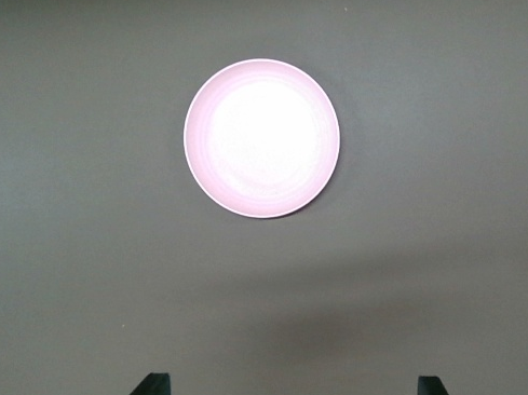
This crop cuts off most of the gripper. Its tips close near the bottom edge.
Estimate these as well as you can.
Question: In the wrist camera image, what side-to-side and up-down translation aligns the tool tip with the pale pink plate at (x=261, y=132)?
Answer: 0.068 meters to the left / 0.150 meters up.

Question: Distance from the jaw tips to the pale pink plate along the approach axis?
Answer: About 0.392 meters.

